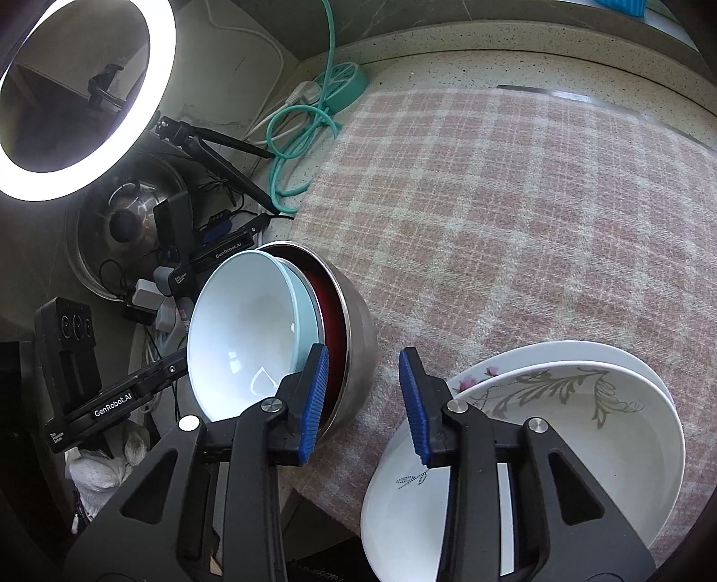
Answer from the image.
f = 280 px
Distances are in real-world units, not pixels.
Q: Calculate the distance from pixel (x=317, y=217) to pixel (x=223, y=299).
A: My estimate is 12.7 cm.
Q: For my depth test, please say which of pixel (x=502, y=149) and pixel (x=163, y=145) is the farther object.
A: It would be pixel (x=163, y=145).
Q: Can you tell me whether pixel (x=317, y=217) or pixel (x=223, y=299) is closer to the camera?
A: Pixel (x=223, y=299) is closer to the camera.
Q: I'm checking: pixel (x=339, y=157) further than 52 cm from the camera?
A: no
